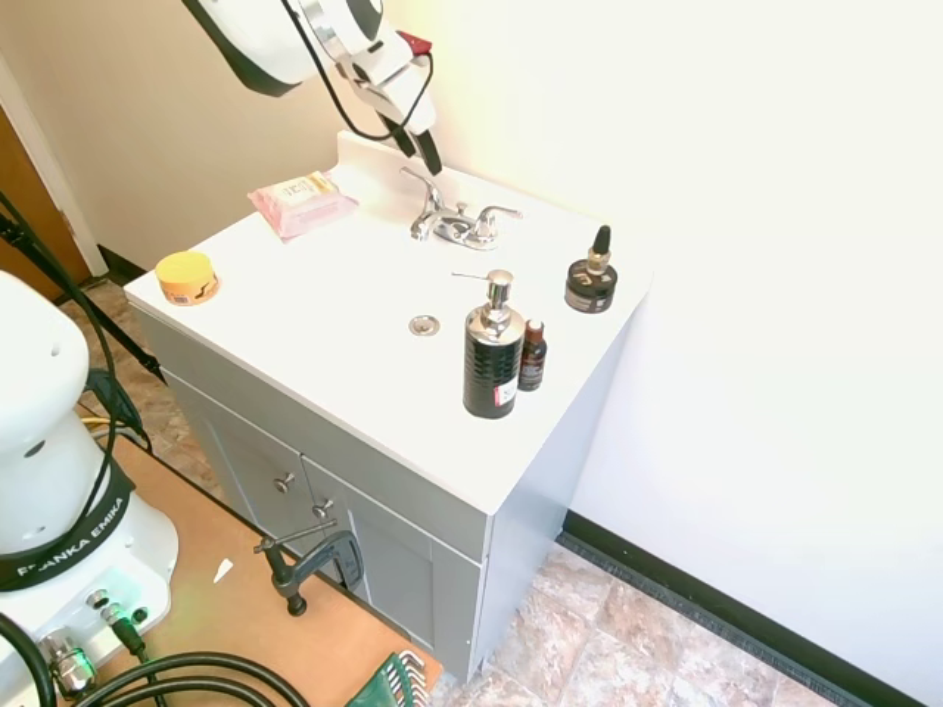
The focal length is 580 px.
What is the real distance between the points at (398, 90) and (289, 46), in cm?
14.2
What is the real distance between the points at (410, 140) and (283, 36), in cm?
30.6
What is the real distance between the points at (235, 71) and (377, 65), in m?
0.16
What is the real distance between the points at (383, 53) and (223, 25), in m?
0.19
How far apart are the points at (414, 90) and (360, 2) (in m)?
0.13
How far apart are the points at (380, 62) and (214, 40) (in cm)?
18.8
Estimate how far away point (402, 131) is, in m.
0.89
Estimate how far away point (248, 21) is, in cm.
61.2
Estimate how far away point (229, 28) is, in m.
0.59
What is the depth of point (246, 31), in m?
0.61
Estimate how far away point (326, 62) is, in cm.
65.5
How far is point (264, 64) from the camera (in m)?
0.63
